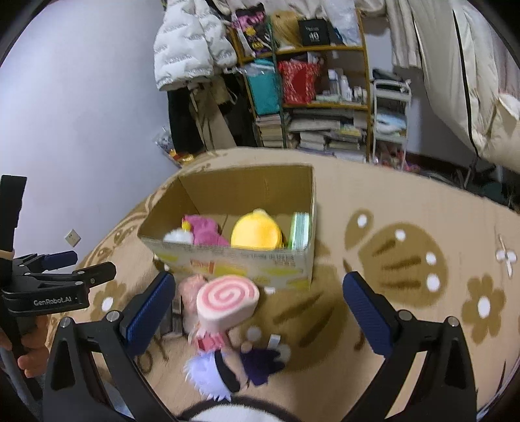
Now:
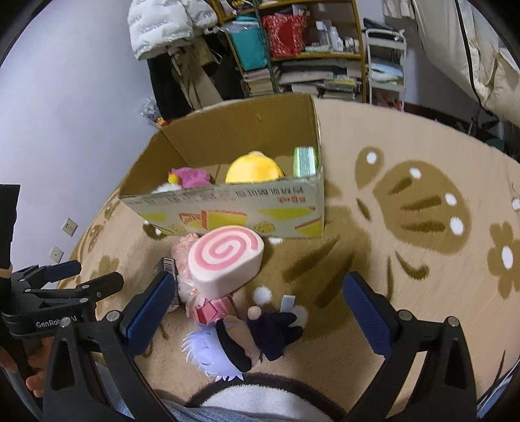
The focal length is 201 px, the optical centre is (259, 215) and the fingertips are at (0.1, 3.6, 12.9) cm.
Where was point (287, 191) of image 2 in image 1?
[281, 258]
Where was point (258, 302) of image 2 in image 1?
[250, 339]
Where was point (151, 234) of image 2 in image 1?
[160, 268]
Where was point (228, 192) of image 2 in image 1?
[234, 253]
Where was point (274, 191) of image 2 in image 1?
[271, 257]
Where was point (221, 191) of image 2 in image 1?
[229, 252]
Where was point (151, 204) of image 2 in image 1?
[167, 248]
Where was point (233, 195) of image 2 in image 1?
[238, 255]
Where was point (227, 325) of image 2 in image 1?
[223, 354]
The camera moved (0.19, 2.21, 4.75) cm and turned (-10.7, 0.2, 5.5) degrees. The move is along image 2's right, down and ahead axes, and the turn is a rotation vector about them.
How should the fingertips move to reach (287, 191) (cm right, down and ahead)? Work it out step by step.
Same point in image 1: (281, 258)
Lens distortion: small
Without the rotation = (281, 258) rotated by (10.7, -0.2, -5.5) degrees = (282, 218)
Disparity in y = 218 - 191 = 27 px
Pixels from centre = 218 - 215 = 3 px
Depth = (focal length * move down - pixels from centre * move ahead) / disparity = (201 * 2.21 - 3 * 4.75) / 27 = (444.21 - 14.25) / 27 = 429.96 / 27 = 15.9 cm
Right of the camera = (x - centre x) * depth / focal length = (287 - 259) * 15.9 / 201 = 2.2 cm
Down from the camera = (y - centre y) * depth / focal length = (191 - 215) * 15.9 / 201 = -1.9 cm
From the fingertips = (right, down, depth) - fingertips = (2.2, -1.9, 15.9) - (0.1, 3.6, 12.9) = (2.1, -5.5, 3.0) cm
If I closed now, would that point be between the fingertips? no
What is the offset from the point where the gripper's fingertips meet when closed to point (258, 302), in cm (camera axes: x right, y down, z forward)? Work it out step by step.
Same point in image 1: (250, 339)
Lens distortion: too large to triangulate
Depth ~ 21.1 cm
Right of the camera ~ -0.1 cm
Down from the camera ~ 9.7 cm
From the fingertips = (right, down, depth) - fingertips = (-0.1, 9.7, 21.1) - (0.1, 3.6, 12.9) = (-0.2, 6.1, 8.2) cm
If I closed now, would that point be between the fingertips? no
